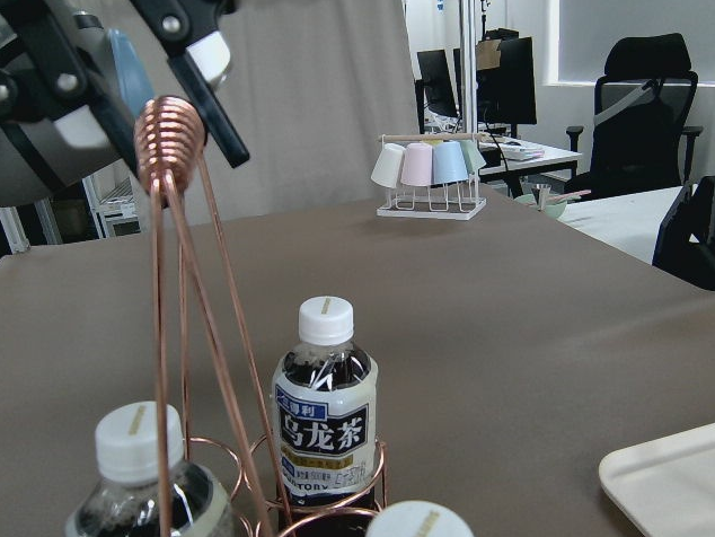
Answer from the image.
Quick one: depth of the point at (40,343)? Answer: Around 787 millimeters
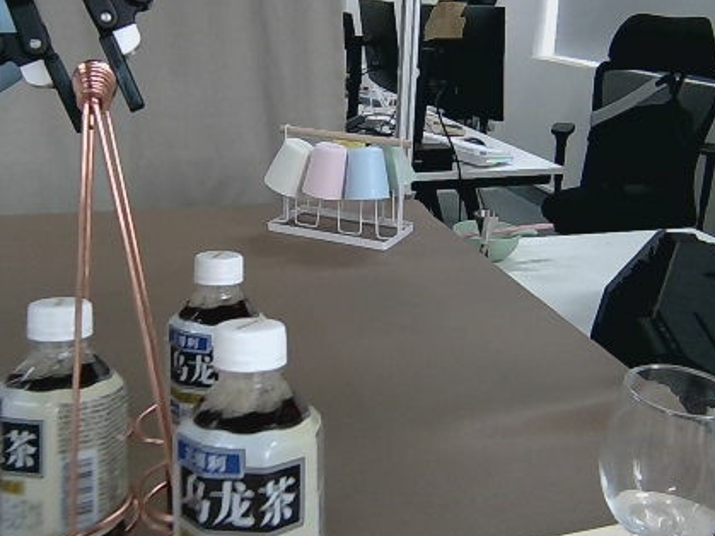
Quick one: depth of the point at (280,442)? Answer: Around 346 millimeters
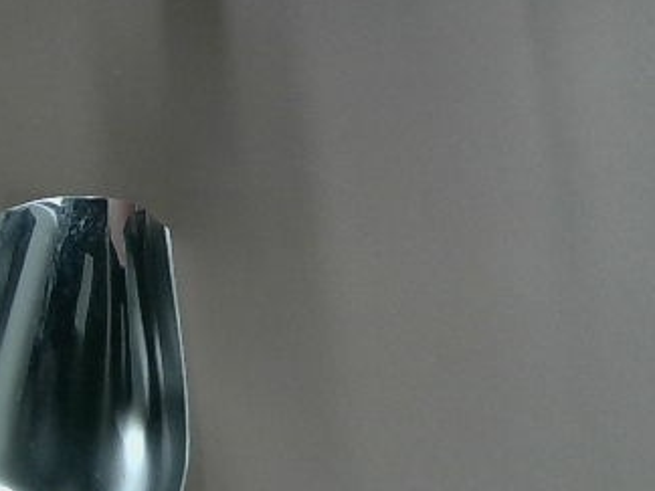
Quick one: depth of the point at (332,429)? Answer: Around 365 millimeters
